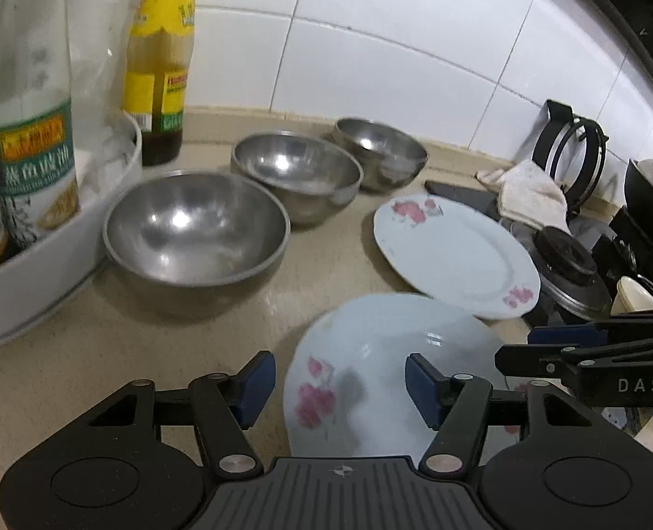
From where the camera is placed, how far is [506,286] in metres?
0.299

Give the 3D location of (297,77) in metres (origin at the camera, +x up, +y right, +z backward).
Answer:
(0.232, -0.038, -0.387)

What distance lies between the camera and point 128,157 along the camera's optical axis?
0.258 meters

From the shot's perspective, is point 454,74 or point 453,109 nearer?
point 454,74

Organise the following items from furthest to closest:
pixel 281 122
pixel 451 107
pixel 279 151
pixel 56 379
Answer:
1. pixel 451 107
2. pixel 281 122
3. pixel 279 151
4. pixel 56 379

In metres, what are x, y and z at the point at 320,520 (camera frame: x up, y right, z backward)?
(-0.040, -0.001, -0.044)

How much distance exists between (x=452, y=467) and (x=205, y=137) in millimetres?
425

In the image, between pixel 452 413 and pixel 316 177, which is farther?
pixel 316 177

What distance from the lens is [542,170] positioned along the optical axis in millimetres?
512

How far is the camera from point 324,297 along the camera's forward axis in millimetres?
255

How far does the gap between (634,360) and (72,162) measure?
320mm

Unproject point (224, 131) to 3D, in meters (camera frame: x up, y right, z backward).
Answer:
(0.164, -0.125, -0.394)

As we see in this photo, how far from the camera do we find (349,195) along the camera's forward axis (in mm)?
288

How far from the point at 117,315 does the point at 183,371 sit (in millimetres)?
62

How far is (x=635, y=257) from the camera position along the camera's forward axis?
496 mm

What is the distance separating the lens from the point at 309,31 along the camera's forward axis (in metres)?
0.348

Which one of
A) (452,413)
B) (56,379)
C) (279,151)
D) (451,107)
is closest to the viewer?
(452,413)

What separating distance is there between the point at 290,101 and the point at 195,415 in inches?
16.17

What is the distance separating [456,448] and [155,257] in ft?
0.662

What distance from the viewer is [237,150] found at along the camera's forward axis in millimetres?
284

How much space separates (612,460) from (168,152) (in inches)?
15.72

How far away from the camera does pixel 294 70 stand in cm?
38.1
